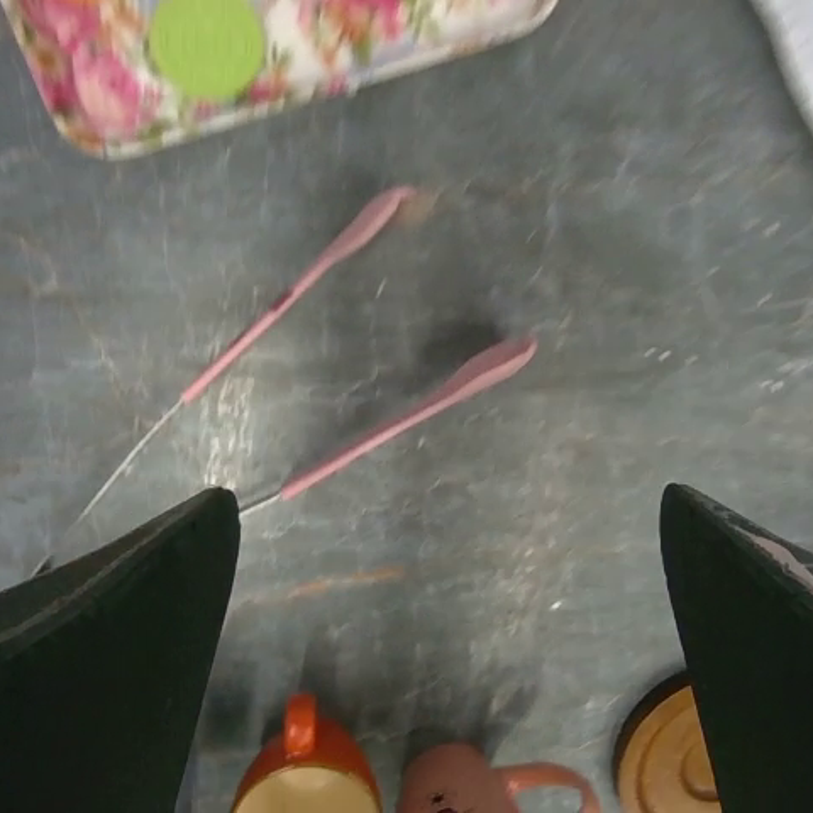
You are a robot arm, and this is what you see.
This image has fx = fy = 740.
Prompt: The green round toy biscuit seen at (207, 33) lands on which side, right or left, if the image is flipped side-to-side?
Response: Right.

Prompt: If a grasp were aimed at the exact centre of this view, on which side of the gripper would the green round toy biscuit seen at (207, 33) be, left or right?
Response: Left.

